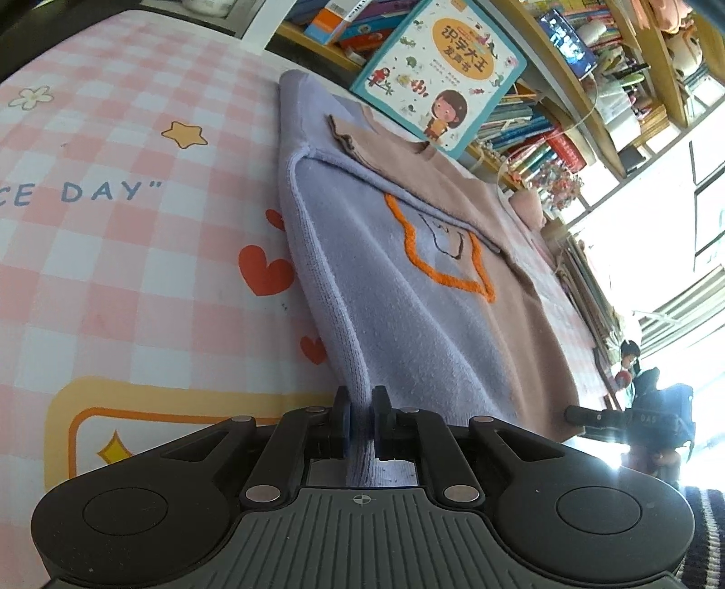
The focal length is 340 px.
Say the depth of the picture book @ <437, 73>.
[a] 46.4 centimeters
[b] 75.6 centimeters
a
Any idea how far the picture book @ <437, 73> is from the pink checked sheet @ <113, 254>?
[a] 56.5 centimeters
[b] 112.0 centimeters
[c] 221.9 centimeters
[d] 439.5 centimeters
a
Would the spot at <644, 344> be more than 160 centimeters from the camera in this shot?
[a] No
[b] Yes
b
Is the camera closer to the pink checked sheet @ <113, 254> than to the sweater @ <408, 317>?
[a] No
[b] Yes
b
